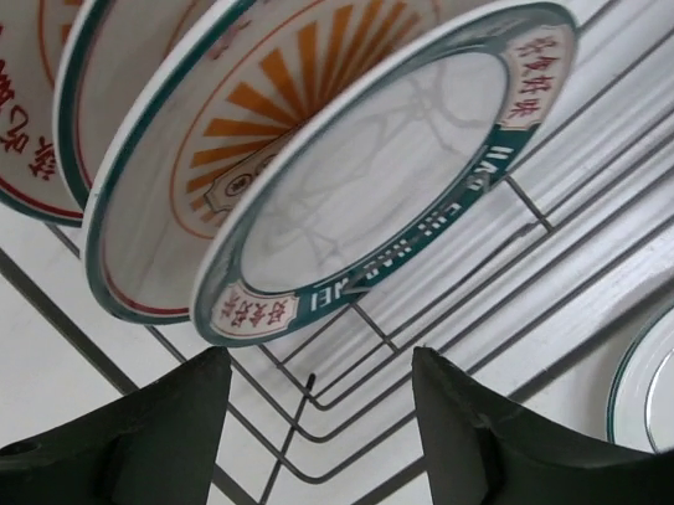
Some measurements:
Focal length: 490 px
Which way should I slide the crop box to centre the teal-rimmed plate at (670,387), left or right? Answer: right
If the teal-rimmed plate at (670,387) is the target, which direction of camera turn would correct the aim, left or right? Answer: right
